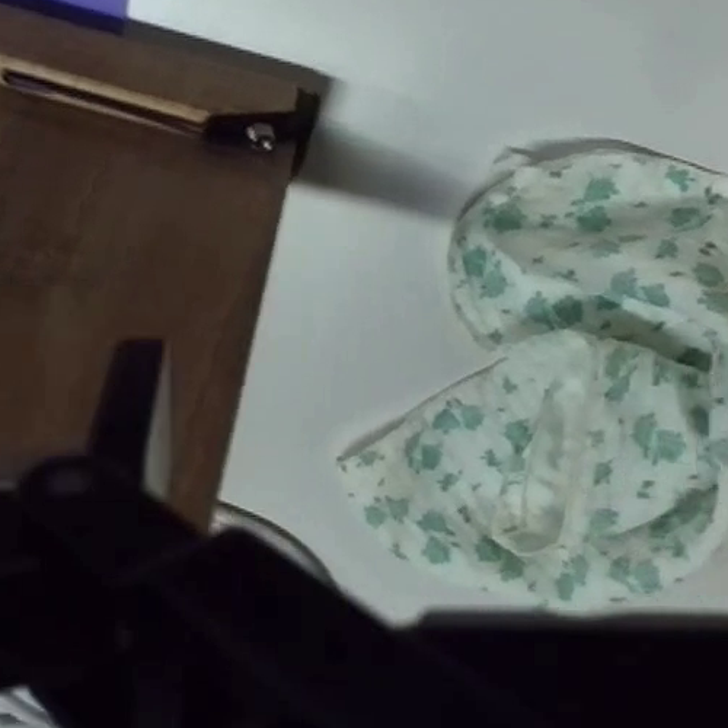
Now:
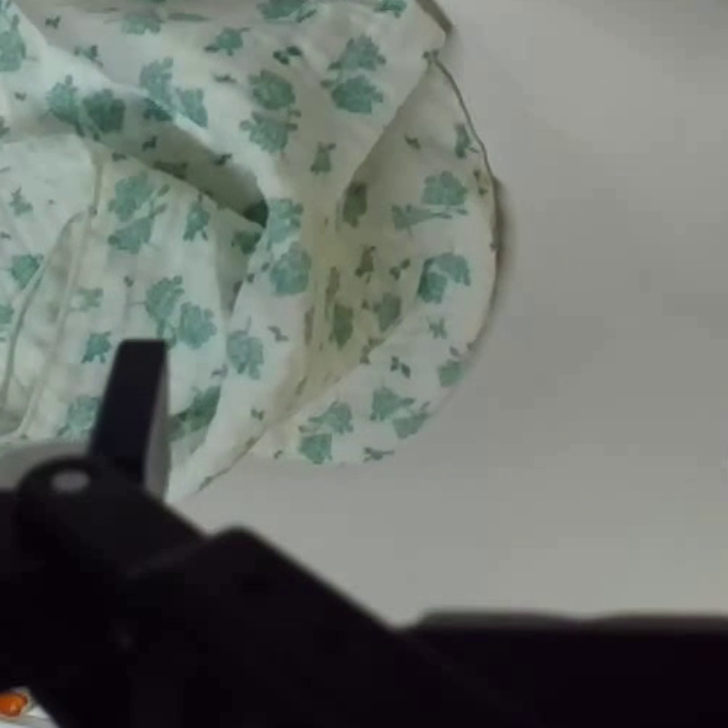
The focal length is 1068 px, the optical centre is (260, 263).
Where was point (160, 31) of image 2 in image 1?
[620, 251]
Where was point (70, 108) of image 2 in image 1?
[543, 312]
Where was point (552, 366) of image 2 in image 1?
out of view
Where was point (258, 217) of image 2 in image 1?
[692, 361]
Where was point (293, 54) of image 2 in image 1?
[710, 247]
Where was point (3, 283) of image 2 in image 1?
[501, 444]
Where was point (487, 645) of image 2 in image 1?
on the gripper
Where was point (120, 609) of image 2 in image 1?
on the gripper
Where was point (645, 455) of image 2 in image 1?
out of view
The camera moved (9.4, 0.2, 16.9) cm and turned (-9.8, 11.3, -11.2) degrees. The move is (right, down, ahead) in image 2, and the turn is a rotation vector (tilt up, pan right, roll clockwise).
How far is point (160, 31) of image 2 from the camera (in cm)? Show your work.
In image 1: (620, 251)
Lens distortion: small
Corrected for the turn = (620, 251) rotated by (9.8, -11.3, 11.2) degrees = (414, 120)
Disparity in x = 414 - 160 = 254 px
Pixels from centre = 414 - 260 = 154 px
Depth = (focal length * move right - pixels from centre * move ahead) / disparity = (1068 * 9.4 - 154 * 16.9) / 254 = (10039.2 - 2602.6) / 254 = 7436.6 / 254 = 29.3 cm
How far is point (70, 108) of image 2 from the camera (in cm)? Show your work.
In image 1: (543, 312)
Lens distortion: small
Corrected for the turn = (543, 312) rotated by (9.8, -11.3, 11.2) degrees = (331, 163)
Disparity in x = 331 - 70 = 261 px
Pixels from centre = 331 - 260 = 71 px
Depth = (focal length * move right - pixels from centre * move ahead) / disparity = (1068 * 9.4 - 71 * 16.9) / 261 = (10039.2 - 1199.9) / 261 = 8839.3 / 261 = 33.9 cm
